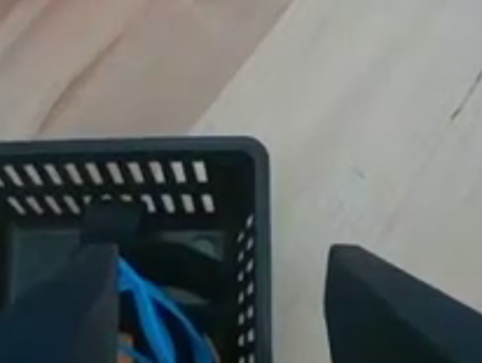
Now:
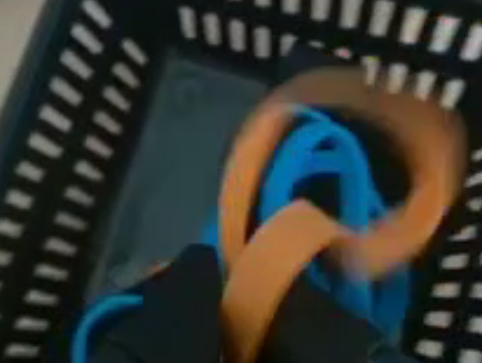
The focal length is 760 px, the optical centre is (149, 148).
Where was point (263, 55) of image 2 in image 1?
[76, 211]
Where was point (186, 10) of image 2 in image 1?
[12, 199]
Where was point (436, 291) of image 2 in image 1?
[238, 343]
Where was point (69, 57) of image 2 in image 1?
out of view
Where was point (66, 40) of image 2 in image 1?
out of view
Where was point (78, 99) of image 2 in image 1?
out of view
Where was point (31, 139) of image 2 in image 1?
out of view
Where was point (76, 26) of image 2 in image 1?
out of view
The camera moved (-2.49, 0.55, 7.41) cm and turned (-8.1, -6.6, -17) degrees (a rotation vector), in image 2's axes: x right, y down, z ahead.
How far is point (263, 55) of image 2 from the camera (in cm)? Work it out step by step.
In image 1: (76, 211)
Lens distortion: small
Without the rotation = (76, 211) rotated by (8.1, 6.6, 17) degrees = (163, 94)
Shift in x = 163 - 263 = -100 px
Pixels from centre = 163 - 149 = 14 px
Depth = (focal length * move right - pixels from centre * move ahead) / shift = (760 * (-2.49) - 14 * 7.41) / (-100) = (-1892.4 - 103.74) / (-100) = -1996.14 / (-100) = 20.0 cm
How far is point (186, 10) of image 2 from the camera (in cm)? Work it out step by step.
In image 1: (12, 199)
Lens distortion: small
Without the rotation = (12, 199) rotated by (8.1, 6.6, 17) degrees = (106, 64)
Shift in x = 106 - 186 = -80 px
Pixels from centre = 106 - 149 = -43 px
Depth = (focal length * move right - pixels from centre * move ahead) / shift = (760 * (-2.49) - (-43) * 7.41) / (-80) = (-1892.4 - (-318.63)) / (-80) = -1573.77 / (-80) = 19.7 cm
